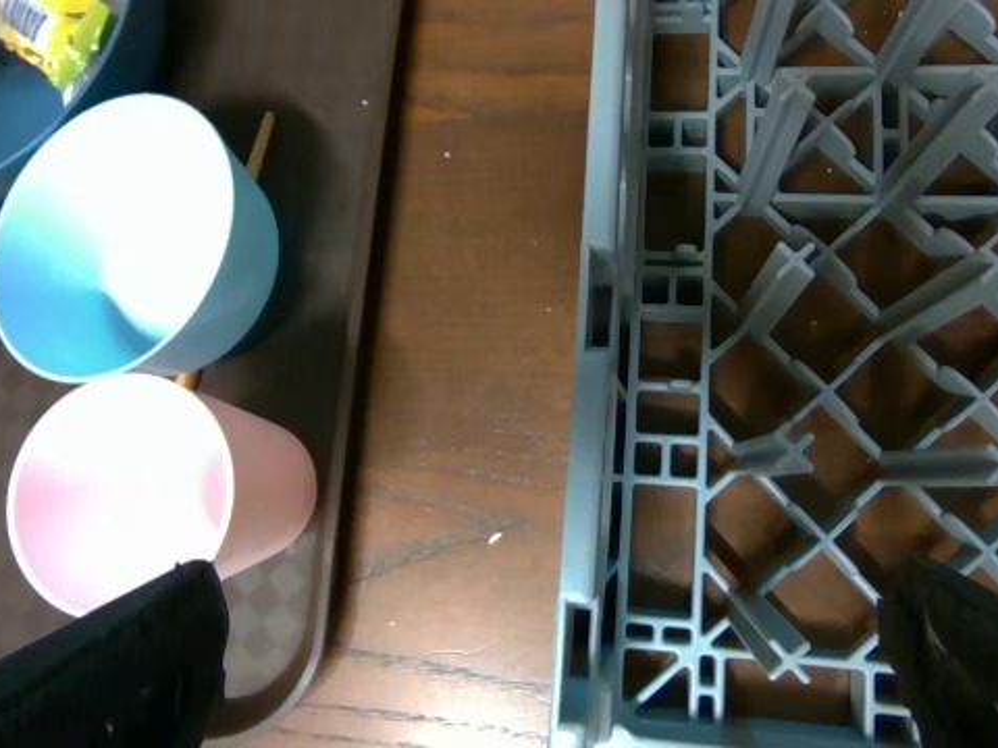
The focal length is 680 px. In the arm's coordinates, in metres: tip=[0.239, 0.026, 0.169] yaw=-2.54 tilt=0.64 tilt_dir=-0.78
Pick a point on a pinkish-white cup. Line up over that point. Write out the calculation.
Pinkish-white cup: at (161, 481)
Where the gripper would land: (587, 567)
Gap right in the image ≈ -0.170 m
Gap up in the image ≈ 0.022 m
Image right, in the arm's axes = (cos(yaw), sin(yaw)) = (cos(-2.54), sin(-2.54)) = (-0.824, -0.566)
Image up, in the arm's axes = (-sin(yaw), cos(yaw)) = (0.566, -0.824)
Move = gap right × image right + gap up × image up = -0.170 × (-0.824, -0.566) + 0.022 × (0.566, -0.824) = (0.153, 0.078) m
New position = tip + move = (0.239, 0.026) + (0.153, 0.078) = (0.392, 0.104) m
Distance to move = √(0.153² + 0.078²) = 0.172 m
Lined up before moving (within 0.02 m)? 0.172 ≥ 0.02, so no
